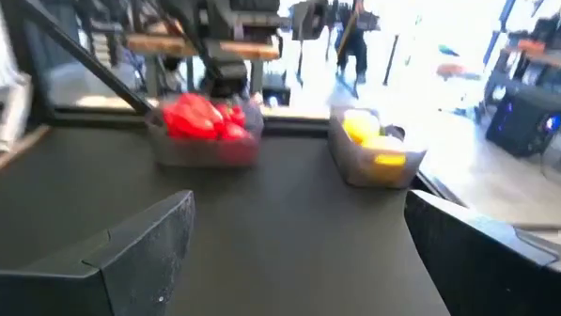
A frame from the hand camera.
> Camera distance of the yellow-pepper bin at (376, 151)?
49.3 cm
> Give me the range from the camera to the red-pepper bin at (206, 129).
50.5 cm
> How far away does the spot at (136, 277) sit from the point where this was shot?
7.1 cm
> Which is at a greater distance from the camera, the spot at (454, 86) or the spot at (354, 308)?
the spot at (454, 86)
